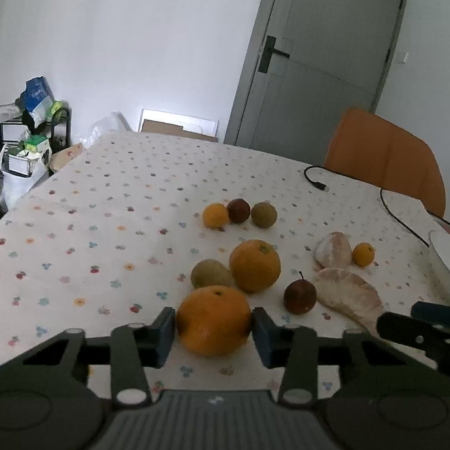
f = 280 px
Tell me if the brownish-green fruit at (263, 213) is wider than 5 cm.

No.

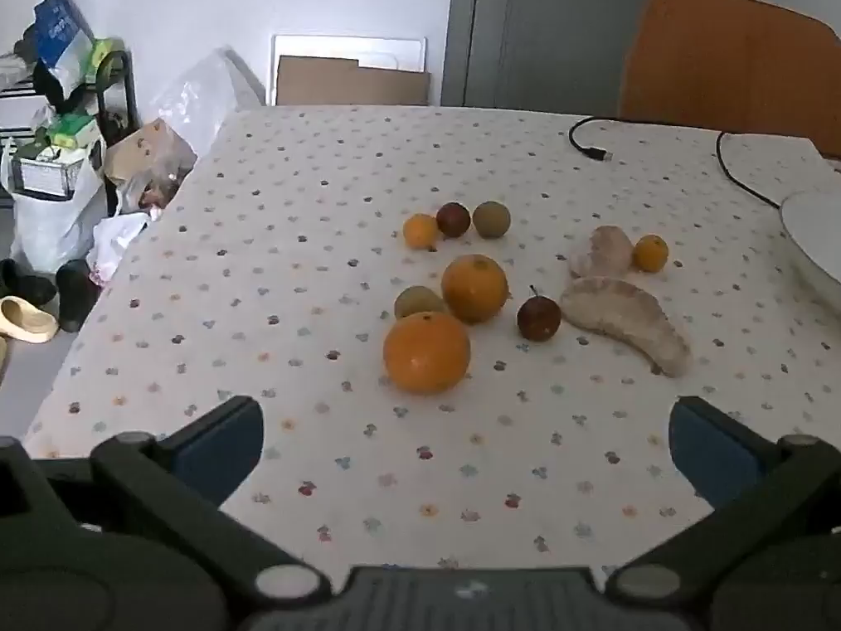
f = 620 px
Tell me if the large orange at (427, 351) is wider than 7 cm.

No.

